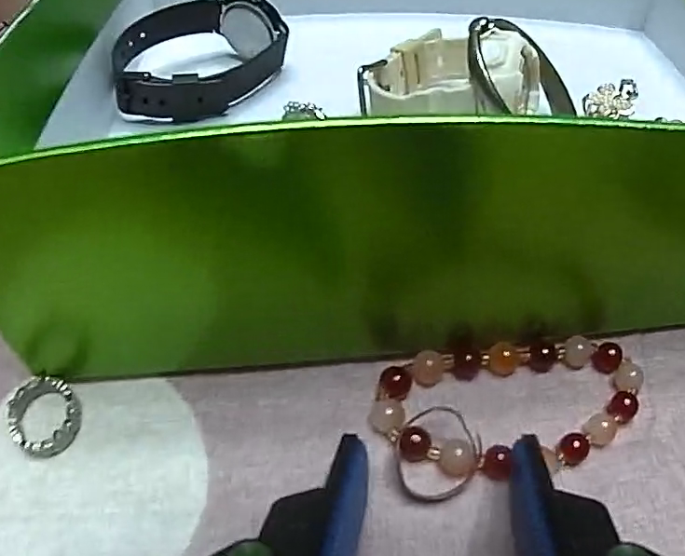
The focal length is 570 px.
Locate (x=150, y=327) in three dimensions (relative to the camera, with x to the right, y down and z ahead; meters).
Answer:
(-0.045, 0.011, 0.128)

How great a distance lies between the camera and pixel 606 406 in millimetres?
135

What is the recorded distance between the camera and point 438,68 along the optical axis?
220 mm

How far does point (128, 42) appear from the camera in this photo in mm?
209

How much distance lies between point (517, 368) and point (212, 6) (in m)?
0.192

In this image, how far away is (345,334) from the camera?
0.136m

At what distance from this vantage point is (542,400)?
0.138 meters

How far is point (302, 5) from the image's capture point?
26.6 centimetres

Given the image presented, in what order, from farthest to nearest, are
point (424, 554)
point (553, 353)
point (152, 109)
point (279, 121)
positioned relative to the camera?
point (152, 109) → point (553, 353) → point (424, 554) → point (279, 121)

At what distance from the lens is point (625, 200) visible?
0.107m

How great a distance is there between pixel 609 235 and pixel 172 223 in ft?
0.295

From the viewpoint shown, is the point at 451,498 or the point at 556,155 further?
the point at 451,498

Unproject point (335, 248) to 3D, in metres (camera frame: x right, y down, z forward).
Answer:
(-0.002, -0.006, 0.112)

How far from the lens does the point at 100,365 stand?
0.454 feet

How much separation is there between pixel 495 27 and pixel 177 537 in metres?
0.181

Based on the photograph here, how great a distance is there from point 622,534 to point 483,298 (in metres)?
0.067

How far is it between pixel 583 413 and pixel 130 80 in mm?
189

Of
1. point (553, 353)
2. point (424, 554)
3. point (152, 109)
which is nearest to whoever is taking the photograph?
point (424, 554)

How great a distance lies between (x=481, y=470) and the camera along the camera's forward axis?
12.6 cm

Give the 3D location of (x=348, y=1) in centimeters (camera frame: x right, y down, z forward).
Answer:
(-0.1, -13.9, 26.5)

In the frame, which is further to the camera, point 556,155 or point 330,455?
point 330,455

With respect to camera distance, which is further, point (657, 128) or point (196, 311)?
point (196, 311)

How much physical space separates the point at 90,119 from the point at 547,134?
6.45 inches
